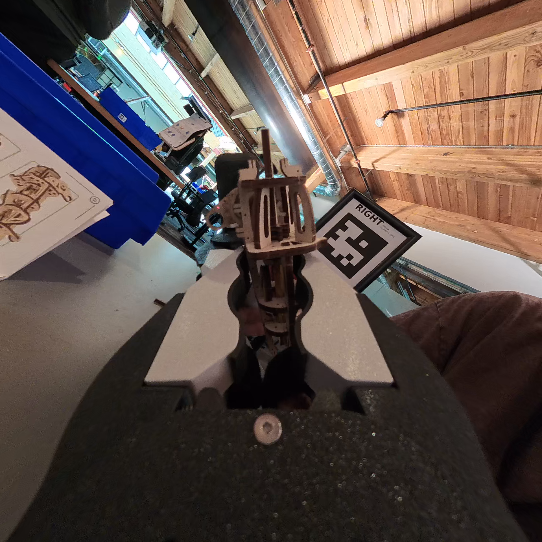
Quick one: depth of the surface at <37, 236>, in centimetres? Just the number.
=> 16.5
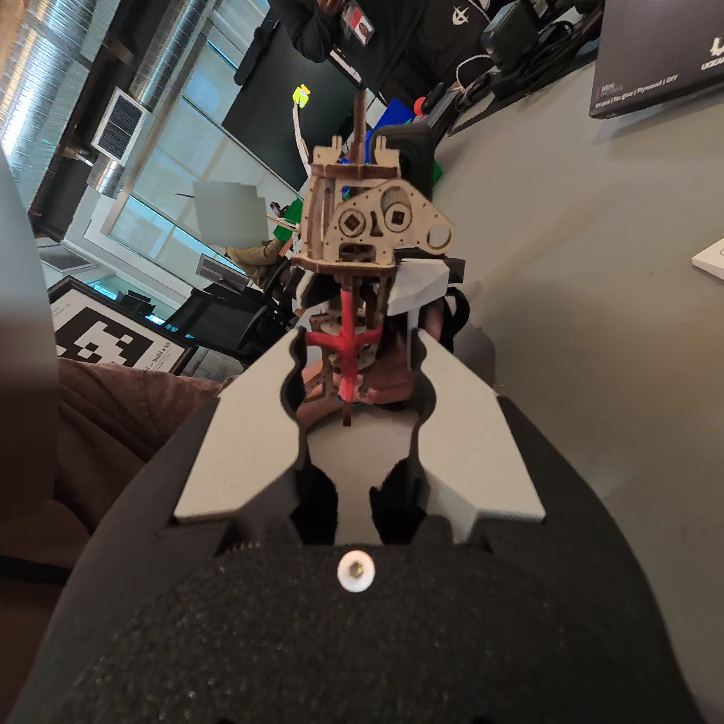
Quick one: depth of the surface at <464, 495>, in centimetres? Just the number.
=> 6.5
